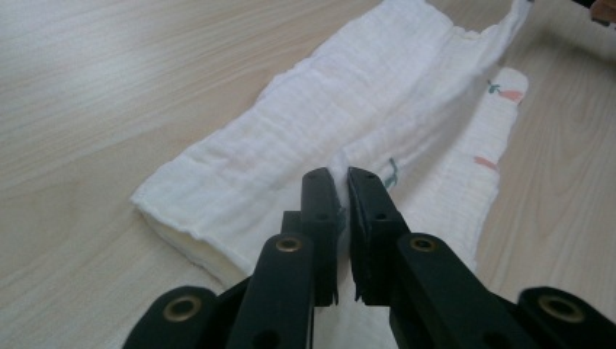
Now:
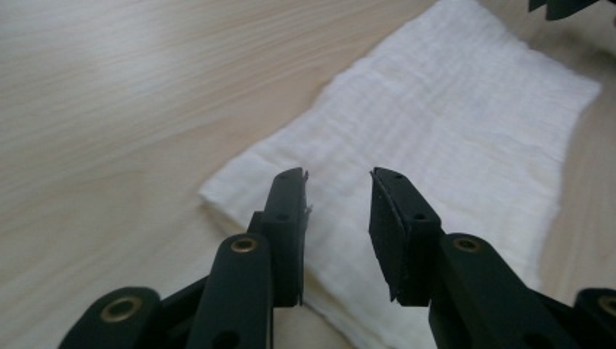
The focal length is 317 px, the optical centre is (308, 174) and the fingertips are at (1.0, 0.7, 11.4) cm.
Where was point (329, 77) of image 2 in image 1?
[270, 79]
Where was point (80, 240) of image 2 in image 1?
[8, 256]
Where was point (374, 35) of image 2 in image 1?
[321, 36]
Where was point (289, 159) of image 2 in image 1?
[219, 157]
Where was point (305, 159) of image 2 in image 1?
[235, 156]
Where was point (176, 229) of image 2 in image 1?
[109, 237]
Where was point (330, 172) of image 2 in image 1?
[260, 167]
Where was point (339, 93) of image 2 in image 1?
[274, 92]
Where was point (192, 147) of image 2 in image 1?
[127, 154]
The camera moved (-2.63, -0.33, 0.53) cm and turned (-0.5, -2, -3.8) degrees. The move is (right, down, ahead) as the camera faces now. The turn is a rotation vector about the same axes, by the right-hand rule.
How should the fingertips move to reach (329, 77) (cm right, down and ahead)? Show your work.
Same point in image 1: (270, 79)
Lens distortion: small
Without the rotation = (270, 79) rotated by (0.5, 2, 3.8) degrees = (288, 74)
Disparity in x = 288 - 329 = -41 px
Pixels from centre = 288 - 308 = -20 px
Depth = (focal length × move right - pixels from centre × move ahead) / disparity = (317 × (-2.63) - (-20) × 0.53) / (-41) = (-833.71 - (-10.6)) / (-41) = -823.11 / (-41) = 20.1 cm
Right of the camera = (x - centre x) × depth / focal length = (329 - 308) × 20.1 / 317 = 1.3 cm
Down from the camera = (y - centre y) × depth / focal length = (77 - 174) × 20.1 / 317 = -6.2 cm
From the fingertips = (right, down, depth) - fingertips = (1.3, -6.2, 20.1) - (1.0, 0.7, 11.4) = (0.3, -6.9, 8.7) cm
Between the fingers? no
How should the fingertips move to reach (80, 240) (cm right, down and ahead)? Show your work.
Same point in image 1: (8, 256)
Lens distortion: small
Without the rotation = (8, 256) rotated by (0.5, 2, 3.8) degrees = (24, 232)
Disparity in x = 24 - 80 = -56 px
Pixels from centre = 24 - 308 = -284 px
Depth = (focal length × move right - pixels from centre × move ahead) / disparity = (317 × (-2.63) - (-284) × 0.53) / (-56) = (-833.71 - (-150.52)) / (-56) = -683.19 / (-56) = 12.2 cm
Right of the camera = (x - centre x) × depth / focal length = (80 - 308) × 12.2 / 317 = -8.8 cm
Down from the camera = (y - centre y) × depth / focal length = (240 - 174) × 12.2 / 317 = 2.5 cm
From the fingertips = (right, down, depth) - fingertips = (-8.8, 2.5, 12.2) - (1.0, 0.7, 11.4) = (-9.8, 1.8, 0.8) cm
Between the fingers? no
